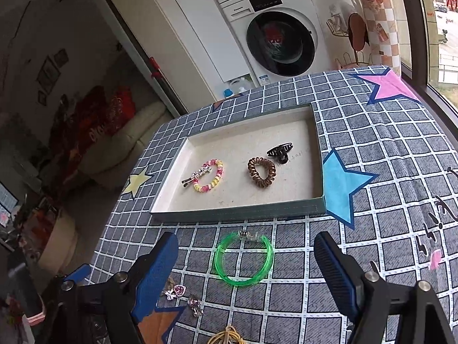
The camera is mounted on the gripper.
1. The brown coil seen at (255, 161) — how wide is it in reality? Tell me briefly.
Around 4.0 centimeters across.
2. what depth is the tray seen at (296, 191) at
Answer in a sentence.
The camera is 27.8 centimeters from the tray seen at (296, 191).
